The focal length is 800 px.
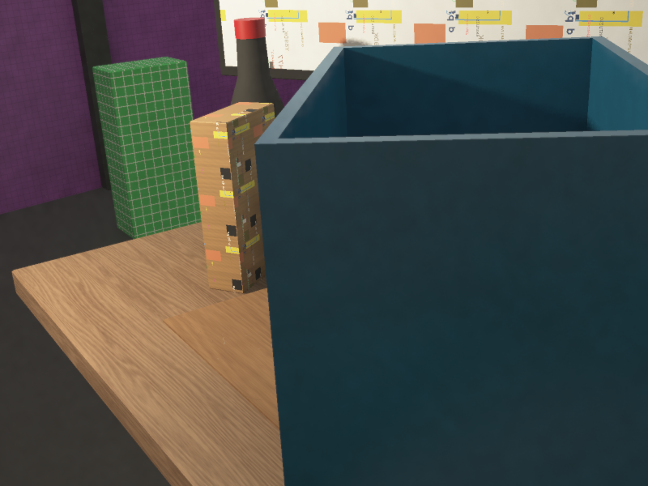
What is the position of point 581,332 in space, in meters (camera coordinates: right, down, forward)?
(0.113, 0.039, 0.351)

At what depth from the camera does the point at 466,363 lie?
0.363 metres

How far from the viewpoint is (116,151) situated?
2.826 m

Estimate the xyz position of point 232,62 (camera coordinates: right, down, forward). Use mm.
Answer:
(-108, -214, 945)

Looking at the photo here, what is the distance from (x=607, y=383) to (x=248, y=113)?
43.5 centimetres

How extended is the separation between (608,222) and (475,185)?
2.25 inches

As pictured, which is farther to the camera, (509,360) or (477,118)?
(477,118)

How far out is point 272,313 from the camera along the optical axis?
0.366 m

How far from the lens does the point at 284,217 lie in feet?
1.142

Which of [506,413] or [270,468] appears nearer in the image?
[506,413]

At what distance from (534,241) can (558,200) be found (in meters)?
0.020

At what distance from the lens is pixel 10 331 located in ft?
7.416

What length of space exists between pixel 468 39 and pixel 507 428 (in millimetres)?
491

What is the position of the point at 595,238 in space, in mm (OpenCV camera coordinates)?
(114, -2, 334)

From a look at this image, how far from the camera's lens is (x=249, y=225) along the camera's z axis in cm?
72.6

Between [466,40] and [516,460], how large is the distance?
1.630 ft

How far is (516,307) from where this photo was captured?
0.350 meters

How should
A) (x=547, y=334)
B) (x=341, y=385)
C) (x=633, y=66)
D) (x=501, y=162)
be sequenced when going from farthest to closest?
1. (x=633, y=66)
2. (x=341, y=385)
3. (x=547, y=334)
4. (x=501, y=162)

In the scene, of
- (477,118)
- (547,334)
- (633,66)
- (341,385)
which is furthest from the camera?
(477,118)

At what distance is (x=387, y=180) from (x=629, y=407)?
0.501 feet

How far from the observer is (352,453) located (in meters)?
0.389

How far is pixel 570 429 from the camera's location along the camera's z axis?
0.369 metres

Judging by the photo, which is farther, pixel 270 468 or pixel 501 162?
pixel 270 468
